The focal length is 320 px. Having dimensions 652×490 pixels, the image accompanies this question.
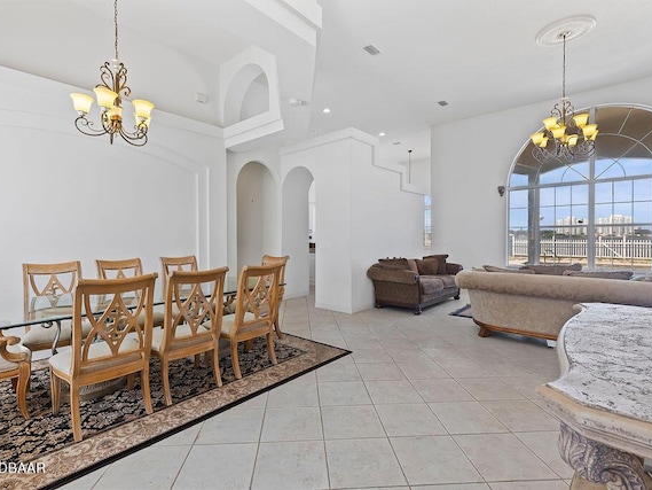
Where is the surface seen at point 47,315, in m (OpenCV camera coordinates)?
(-2.03, 0.51, 2.27)

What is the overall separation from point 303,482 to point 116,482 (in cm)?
94

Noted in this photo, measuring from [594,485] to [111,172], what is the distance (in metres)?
4.71

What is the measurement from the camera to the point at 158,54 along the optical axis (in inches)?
170

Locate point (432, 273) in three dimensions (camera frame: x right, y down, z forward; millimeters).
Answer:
(1921, 519, 5933)

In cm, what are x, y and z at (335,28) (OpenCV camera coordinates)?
(10, -261, 388)

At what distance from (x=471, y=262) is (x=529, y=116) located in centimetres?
302

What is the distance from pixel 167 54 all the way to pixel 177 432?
4.68m

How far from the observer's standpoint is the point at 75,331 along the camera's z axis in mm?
1838

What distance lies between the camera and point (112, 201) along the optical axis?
12.8ft

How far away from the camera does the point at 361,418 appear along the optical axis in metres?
2.20

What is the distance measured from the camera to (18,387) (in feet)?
6.73

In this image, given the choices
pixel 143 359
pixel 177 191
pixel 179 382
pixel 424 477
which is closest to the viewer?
pixel 424 477

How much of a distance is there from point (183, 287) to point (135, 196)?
1.64 meters

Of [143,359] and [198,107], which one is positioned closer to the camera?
[143,359]

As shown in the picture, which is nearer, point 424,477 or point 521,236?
point 424,477

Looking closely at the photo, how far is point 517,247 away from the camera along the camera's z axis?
21.7 ft

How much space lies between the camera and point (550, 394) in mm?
707

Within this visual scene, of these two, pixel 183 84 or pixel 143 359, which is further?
pixel 183 84

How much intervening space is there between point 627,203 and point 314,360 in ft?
20.0

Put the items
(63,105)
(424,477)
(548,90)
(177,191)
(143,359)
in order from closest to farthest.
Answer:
(424,477) < (143,359) < (63,105) < (177,191) < (548,90)

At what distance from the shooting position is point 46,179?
337cm

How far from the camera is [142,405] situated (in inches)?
91.2
